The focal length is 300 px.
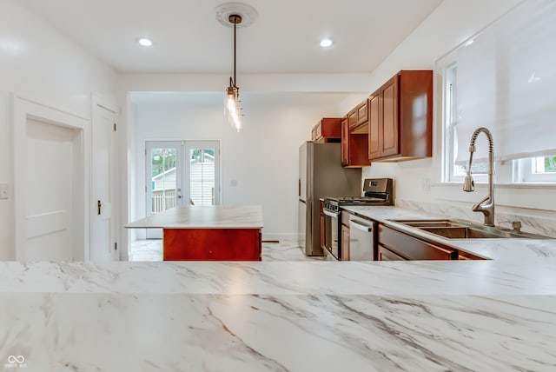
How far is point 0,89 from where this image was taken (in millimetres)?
2238

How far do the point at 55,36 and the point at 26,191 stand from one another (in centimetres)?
148

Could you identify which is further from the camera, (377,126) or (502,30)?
(377,126)

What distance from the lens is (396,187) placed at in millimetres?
3463

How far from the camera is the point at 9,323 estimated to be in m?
0.52

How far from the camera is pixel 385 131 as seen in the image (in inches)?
113

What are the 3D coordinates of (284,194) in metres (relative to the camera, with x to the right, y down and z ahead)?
(0.13, 0.16, 5.77)

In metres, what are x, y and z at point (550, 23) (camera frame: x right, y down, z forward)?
(1.40, -0.84, 1.54)

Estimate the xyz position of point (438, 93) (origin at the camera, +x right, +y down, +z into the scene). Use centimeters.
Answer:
(138, -80, 258)

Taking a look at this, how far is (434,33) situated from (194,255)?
2.72m

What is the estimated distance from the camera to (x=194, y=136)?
570 centimetres

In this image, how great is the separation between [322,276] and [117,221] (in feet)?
13.2

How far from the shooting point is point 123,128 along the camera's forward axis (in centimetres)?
404

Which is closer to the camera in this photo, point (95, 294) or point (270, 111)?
point (95, 294)

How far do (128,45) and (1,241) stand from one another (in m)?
2.19

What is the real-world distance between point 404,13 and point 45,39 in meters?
3.19

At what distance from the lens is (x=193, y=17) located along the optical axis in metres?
2.65

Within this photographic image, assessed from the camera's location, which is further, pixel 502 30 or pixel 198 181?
pixel 198 181

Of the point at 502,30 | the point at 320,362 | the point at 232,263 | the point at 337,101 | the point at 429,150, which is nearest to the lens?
the point at 320,362

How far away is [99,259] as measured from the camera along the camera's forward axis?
3.57m

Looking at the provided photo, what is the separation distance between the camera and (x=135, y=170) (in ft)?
18.5

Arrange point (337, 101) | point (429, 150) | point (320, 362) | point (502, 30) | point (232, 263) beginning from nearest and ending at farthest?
point (320, 362)
point (232, 263)
point (502, 30)
point (429, 150)
point (337, 101)

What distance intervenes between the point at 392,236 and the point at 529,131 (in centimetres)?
99
